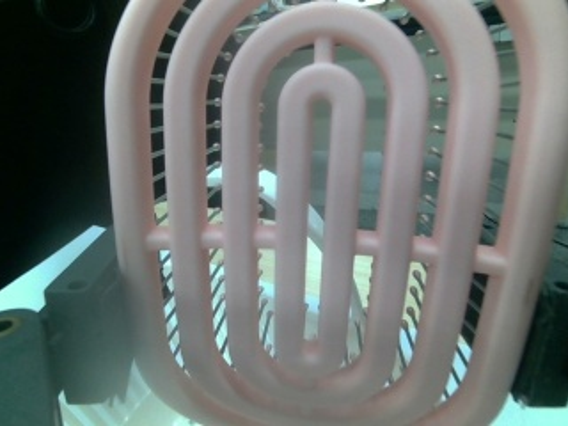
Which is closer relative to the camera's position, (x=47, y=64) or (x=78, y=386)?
(x=78, y=386)

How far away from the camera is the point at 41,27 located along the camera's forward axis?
3.710 ft

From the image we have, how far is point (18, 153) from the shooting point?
1123 millimetres

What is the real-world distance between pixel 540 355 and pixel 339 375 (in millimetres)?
36

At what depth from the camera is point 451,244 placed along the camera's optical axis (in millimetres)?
69

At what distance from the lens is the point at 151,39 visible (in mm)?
68

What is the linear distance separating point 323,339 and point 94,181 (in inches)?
57.11

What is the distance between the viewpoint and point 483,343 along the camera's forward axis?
72mm

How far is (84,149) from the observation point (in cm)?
129.4

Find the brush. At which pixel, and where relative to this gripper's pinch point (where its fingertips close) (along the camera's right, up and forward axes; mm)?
(331,220), offset (6, 5, -44)

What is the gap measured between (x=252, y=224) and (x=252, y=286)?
0.012m

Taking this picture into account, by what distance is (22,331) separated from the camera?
58mm

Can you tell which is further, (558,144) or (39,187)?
(39,187)

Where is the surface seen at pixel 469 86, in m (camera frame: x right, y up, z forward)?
(0.030, 0.020, 0.063)

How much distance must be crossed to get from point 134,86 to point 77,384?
0.183 feet

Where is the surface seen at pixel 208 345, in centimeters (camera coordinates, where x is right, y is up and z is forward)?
(-1.5, -2.6, 7.4)

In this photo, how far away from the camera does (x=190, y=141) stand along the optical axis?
0.068 meters
